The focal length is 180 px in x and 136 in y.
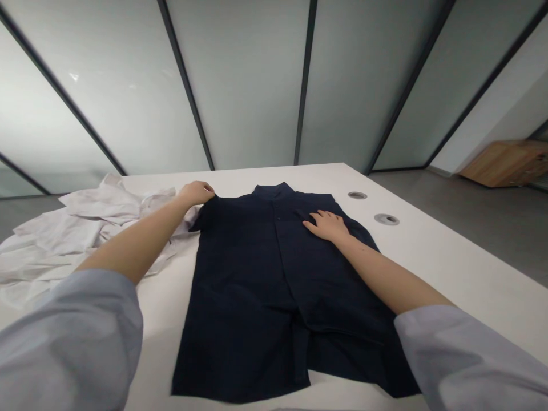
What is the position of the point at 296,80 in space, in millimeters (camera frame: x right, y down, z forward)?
(184, -1390, 1510)

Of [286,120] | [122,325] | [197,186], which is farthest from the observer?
[286,120]

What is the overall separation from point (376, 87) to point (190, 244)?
221.4 centimetres

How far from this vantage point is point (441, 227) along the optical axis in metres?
0.544

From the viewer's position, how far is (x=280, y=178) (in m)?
0.807

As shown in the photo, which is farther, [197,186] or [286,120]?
[286,120]

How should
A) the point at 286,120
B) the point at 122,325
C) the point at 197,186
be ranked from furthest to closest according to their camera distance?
the point at 286,120 → the point at 197,186 → the point at 122,325

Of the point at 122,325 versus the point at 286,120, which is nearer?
the point at 122,325

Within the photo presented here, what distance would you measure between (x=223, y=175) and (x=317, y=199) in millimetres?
489

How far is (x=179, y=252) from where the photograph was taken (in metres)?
0.445

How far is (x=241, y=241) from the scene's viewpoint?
0.474 metres

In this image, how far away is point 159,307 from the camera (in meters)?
0.333

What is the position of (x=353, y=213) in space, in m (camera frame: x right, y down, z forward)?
(0.258, 0.034, 0.597)

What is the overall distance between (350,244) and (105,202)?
641 millimetres

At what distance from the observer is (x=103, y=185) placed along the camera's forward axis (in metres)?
0.471

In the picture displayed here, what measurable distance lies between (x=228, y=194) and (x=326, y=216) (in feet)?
1.245

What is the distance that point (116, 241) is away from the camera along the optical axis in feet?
0.760

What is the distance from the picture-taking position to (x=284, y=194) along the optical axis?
68.3cm

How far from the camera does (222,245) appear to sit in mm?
461

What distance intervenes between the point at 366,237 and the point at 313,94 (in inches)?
72.31

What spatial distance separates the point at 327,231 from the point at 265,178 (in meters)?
0.445

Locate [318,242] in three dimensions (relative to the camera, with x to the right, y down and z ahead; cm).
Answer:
(11.4, 12.7, 46.4)
